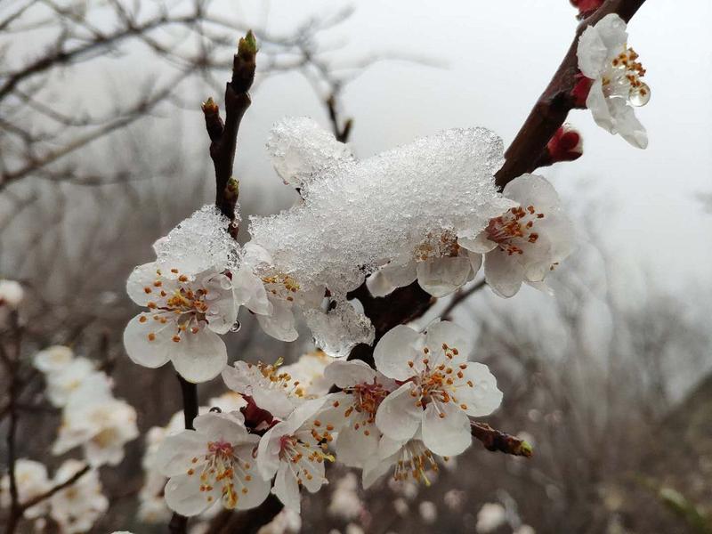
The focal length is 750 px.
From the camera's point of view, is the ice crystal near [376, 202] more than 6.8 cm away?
Yep
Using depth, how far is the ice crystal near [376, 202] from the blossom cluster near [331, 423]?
4.9 cm
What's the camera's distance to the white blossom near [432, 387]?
16.1 cm
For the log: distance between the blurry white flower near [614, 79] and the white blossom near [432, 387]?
7.8 cm
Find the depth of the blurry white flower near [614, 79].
16.3 cm
